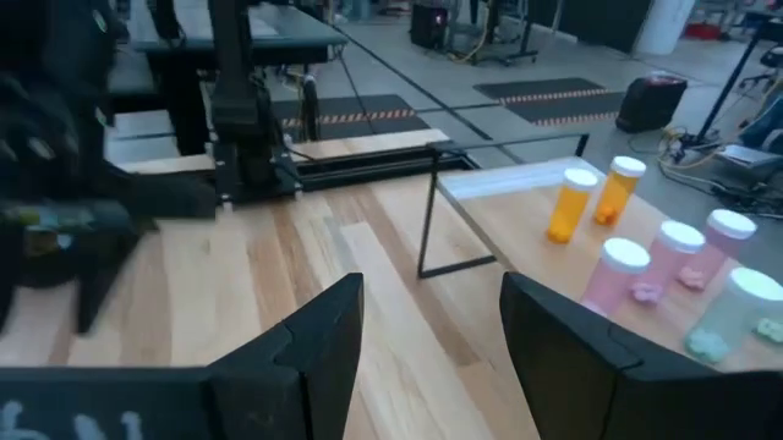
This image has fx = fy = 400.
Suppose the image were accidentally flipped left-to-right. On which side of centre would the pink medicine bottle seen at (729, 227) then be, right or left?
left
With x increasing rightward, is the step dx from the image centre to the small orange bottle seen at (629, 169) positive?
yes
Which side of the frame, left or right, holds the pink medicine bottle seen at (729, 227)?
right
